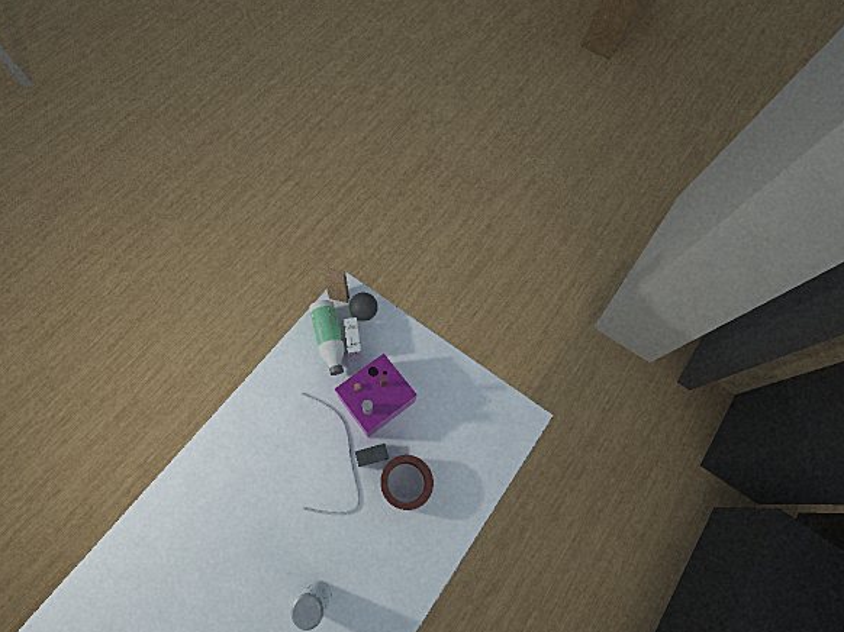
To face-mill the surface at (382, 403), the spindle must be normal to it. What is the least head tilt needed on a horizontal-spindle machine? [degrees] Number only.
90
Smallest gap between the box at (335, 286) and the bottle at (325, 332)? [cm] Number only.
2
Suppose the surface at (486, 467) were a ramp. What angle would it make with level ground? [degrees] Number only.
0
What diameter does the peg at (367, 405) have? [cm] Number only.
2
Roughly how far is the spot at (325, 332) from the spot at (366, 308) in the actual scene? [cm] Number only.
11
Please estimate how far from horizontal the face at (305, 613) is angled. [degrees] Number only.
0
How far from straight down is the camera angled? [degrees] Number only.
24
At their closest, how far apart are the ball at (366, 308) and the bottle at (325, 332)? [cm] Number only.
3
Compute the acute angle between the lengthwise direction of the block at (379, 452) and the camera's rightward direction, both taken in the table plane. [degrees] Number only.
17
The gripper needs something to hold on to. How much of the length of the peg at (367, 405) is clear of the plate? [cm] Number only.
4
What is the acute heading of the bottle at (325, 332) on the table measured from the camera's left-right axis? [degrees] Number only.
73
